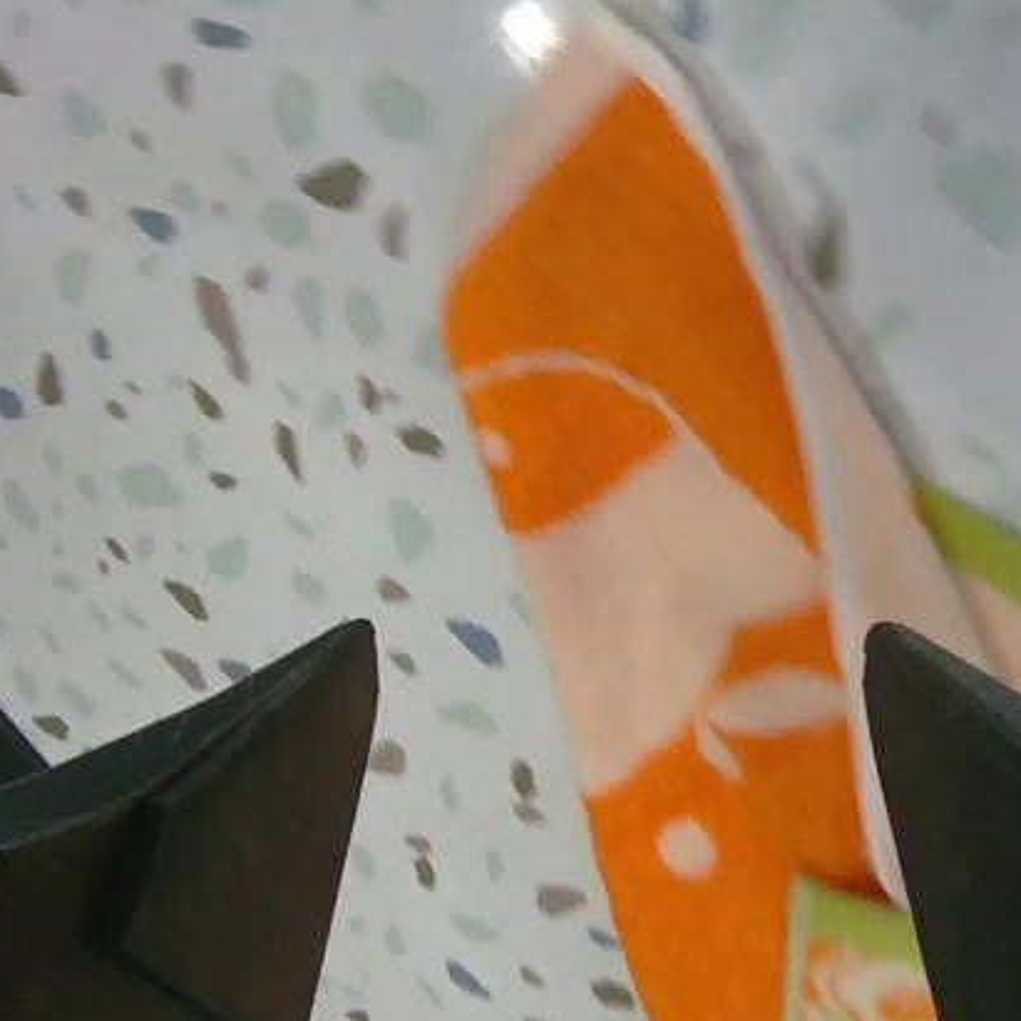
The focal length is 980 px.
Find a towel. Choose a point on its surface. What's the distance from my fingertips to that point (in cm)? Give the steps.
Where the fingertips would meet: at (619, 647), depth ≈ 14.9 cm
Towel: at (716, 515), depth ≈ 23.5 cm
Ahead = object depth - fingertip depth = 23.5 - 14.9 = 8.6 cm
Right of the fingertips ≈ 2.3 cm
Down from the fingertips ≈ -2.1 cm
Distance = √(ahead² + right² + down²) = √(8.6² + 2.3² + (-2.1)²) = 9.1 cm
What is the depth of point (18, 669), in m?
0.39
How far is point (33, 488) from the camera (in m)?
0.34
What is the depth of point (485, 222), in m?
0.22
